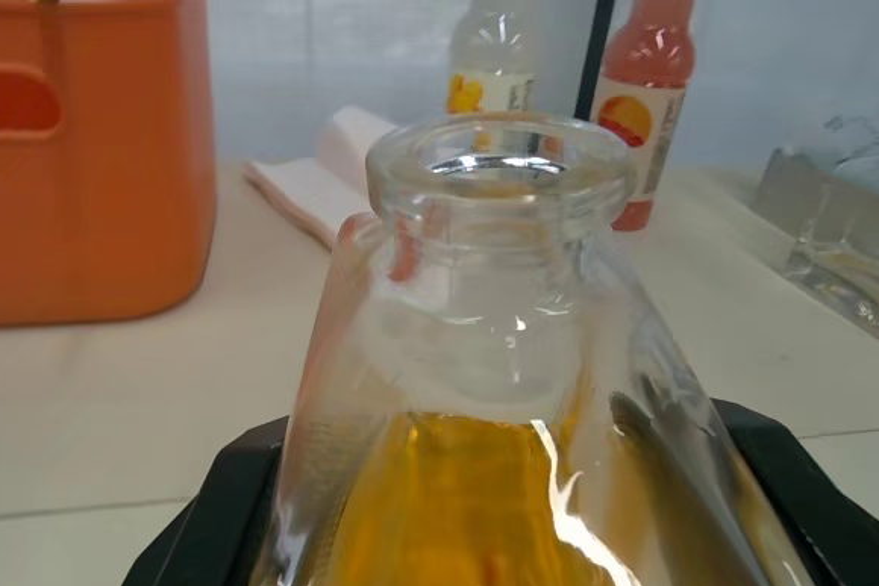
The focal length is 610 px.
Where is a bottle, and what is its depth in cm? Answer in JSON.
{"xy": [650, 56], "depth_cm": 40.2}
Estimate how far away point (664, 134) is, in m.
0.42
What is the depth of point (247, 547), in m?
0.06
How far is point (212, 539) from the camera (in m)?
0.06
